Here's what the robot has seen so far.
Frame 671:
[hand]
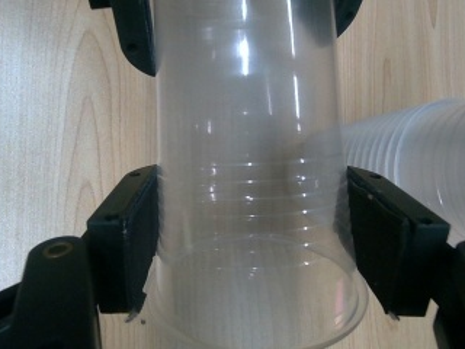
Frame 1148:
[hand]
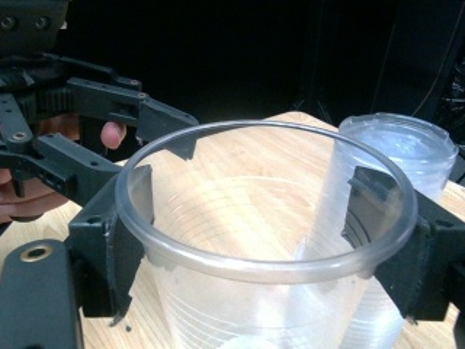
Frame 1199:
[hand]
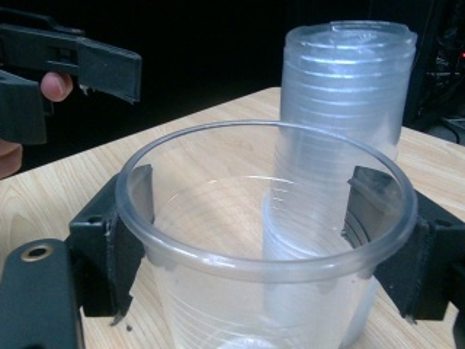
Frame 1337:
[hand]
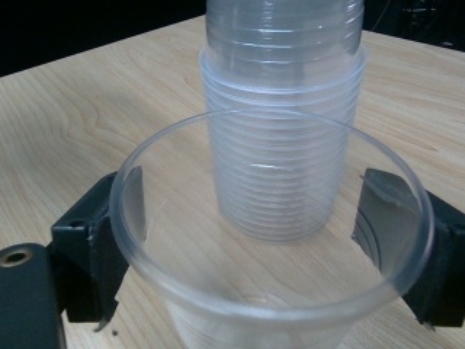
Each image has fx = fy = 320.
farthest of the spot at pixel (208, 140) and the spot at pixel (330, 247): The spot at pixel (330, 247)
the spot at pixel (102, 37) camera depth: 23.2 in
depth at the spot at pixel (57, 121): 11.1 in
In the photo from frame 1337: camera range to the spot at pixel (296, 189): 5.8 in
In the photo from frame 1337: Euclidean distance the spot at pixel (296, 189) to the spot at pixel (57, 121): 9.5 in
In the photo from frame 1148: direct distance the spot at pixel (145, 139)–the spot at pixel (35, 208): 3.7 in
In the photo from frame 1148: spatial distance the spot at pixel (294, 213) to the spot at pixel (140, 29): 35.1 in
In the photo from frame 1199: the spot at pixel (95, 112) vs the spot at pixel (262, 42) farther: The spot at pixel (262, 42)
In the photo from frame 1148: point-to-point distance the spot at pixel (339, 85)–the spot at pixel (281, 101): 10.6 in
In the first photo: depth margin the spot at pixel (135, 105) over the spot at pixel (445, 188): 2.5 in
